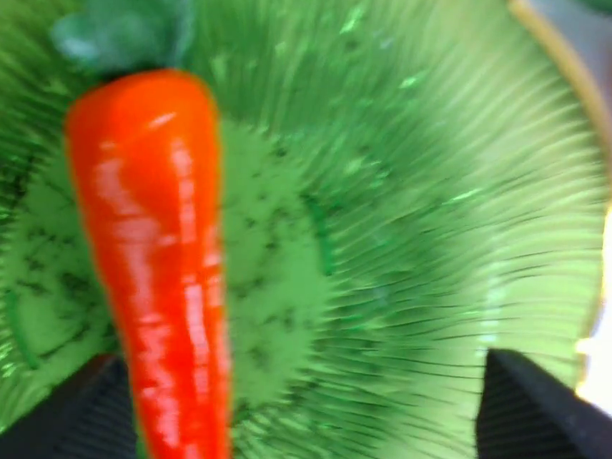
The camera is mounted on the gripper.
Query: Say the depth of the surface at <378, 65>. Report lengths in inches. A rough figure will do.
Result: about 7 in
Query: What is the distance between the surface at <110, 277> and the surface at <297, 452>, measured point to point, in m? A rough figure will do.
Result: about 0.09 m
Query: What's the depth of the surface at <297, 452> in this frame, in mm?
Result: about 214 mm
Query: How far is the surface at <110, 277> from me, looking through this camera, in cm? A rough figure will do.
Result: about 17 cm
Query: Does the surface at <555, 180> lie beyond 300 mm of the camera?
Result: nope
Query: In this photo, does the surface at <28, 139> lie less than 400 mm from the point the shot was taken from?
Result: yep
